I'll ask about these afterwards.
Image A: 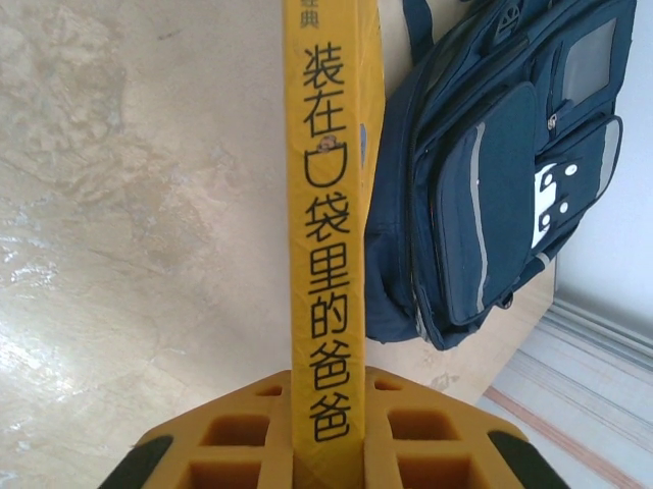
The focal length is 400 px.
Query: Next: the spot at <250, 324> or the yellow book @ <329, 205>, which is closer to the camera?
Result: The yellow book @ <329, 205>.
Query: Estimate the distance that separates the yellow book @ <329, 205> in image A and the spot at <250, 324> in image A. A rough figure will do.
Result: Approx. 28 cm.
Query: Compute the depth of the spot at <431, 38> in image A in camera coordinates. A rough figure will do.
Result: Approx. 34 cm.
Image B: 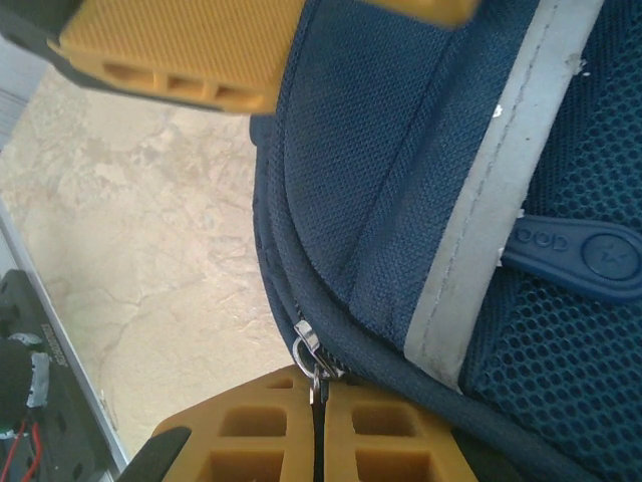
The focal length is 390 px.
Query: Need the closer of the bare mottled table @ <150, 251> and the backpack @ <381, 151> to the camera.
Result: The backpack.
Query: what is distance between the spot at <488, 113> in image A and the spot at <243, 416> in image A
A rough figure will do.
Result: Approx. 32 cm.
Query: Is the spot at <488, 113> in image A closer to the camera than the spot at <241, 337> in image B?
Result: No.
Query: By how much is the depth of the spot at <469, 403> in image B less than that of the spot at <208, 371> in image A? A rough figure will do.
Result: 26 cm.
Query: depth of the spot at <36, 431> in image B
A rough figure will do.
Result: Approx. 26 cm.
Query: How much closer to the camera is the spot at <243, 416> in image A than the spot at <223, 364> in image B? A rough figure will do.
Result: 14 cm.
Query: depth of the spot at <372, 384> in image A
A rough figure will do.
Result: Approx. 8 cm.
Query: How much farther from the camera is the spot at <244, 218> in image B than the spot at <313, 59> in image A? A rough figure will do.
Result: 16 cm.
